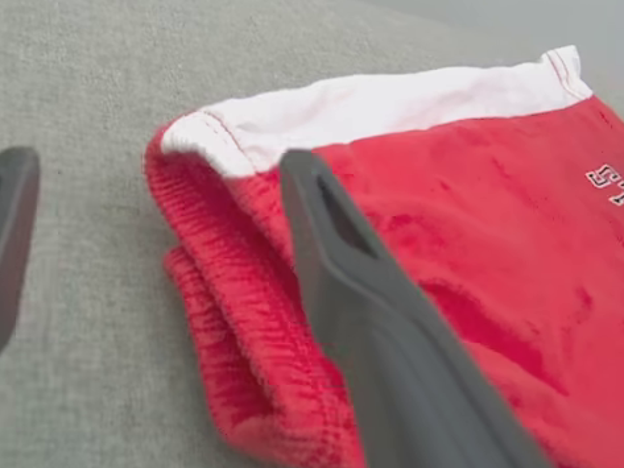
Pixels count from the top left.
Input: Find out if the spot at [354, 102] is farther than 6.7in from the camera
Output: Yes.
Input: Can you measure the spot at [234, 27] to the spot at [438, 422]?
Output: 10.0in.
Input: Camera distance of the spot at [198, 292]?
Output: 6.7in.
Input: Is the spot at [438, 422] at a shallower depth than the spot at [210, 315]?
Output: Yes.
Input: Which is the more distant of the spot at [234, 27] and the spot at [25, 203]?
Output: The spot at [234, 27].
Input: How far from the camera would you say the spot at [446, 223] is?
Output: 8.7in.
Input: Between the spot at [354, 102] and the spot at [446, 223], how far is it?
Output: 2.1in.
